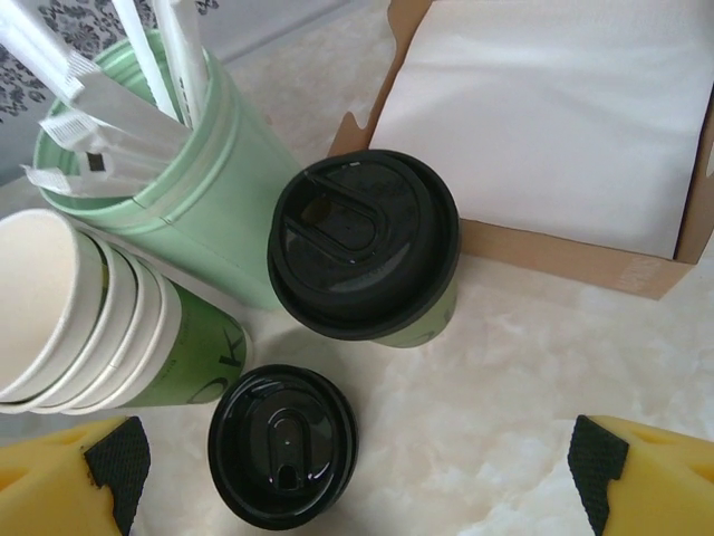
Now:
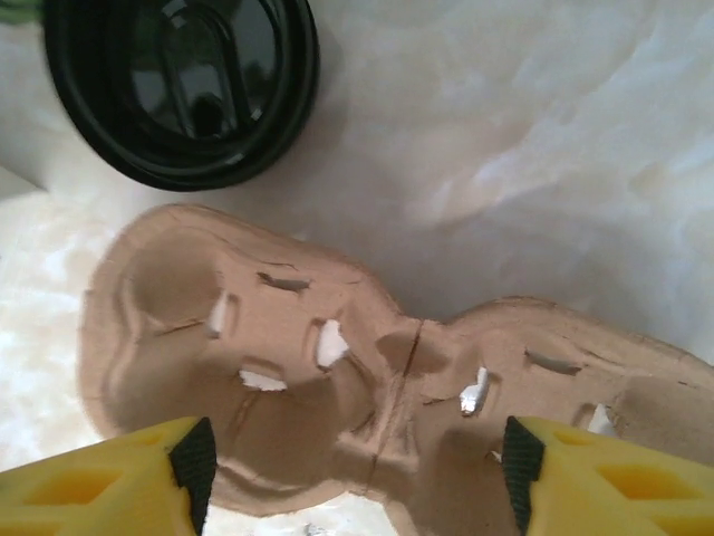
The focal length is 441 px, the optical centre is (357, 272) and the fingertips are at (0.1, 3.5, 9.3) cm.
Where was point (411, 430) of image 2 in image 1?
out of view
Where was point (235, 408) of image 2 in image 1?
out of view
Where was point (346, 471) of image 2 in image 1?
out of view
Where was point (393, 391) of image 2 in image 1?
out of view
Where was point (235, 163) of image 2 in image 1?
[300, 514]
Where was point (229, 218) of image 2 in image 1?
out of view
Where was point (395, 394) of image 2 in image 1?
out of view
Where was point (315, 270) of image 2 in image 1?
out of view
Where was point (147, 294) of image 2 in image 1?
out of view
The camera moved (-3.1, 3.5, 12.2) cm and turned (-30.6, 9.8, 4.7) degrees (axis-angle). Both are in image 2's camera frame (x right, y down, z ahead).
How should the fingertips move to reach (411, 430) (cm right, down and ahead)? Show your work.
In image 1: out of view, so can't triangulate
Depth ≈ 15.2 cm
Right of the camera = (x - centre x) × depth / focal length = (411 - 357) × 15.2 / 441 = 1.9 cm
Down from the camera = (y - centre y) × depth / focal length = (430 - 272) × 15.2 / 441 = 5.4 cm
Offset = (right, down, depth) - fingertips = (1.9, 5.4, 15.2) - (0.1, 3.5, 9.3) = (1.8, 1.9, 5.9) cm
If I closed now, would that point be between the fingertips? no
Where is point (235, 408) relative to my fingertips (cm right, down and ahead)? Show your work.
In image 1: out of view, so can't triangulate
Depth ≈ 17.8 cm
Right of the camera = (x - centre x) × depth / focal length = (235 - 357) × 17.8 / 441 = -4.9 cm
Down from the camera = (y - centre y) × depth / focal length = (408 - 272) × 17.8 / 441 = 5.5 cm
Offset = (right, down, depth) - fingertips = (-4.9, 5.5, 17.8) - (0.1, 3.5, 9.3) = (-5.0, 2.0, 8.5) cm
If I closed now, would that point be between the fingertips? no
